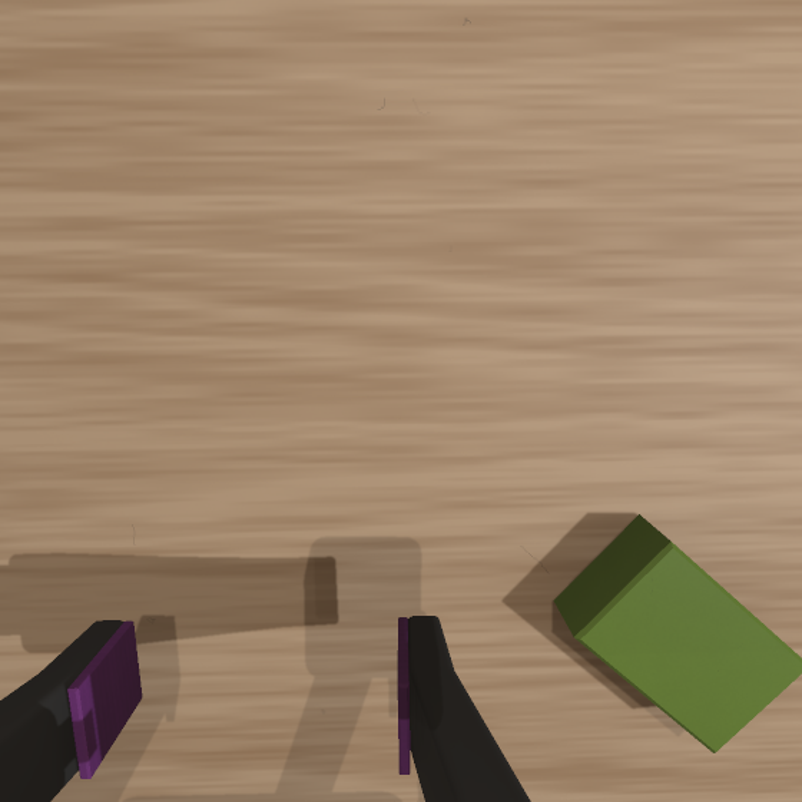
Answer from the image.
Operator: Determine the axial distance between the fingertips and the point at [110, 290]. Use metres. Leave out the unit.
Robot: 0.031
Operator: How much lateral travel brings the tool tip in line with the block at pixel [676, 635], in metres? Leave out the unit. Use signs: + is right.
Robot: +0.108
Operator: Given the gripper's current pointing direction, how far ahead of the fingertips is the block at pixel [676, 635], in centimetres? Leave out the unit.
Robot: 1.3
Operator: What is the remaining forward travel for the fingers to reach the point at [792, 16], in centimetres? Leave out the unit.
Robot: 3.7
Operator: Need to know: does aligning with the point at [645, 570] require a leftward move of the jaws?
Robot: no
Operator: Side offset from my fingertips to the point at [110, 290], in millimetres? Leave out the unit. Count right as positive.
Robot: -46
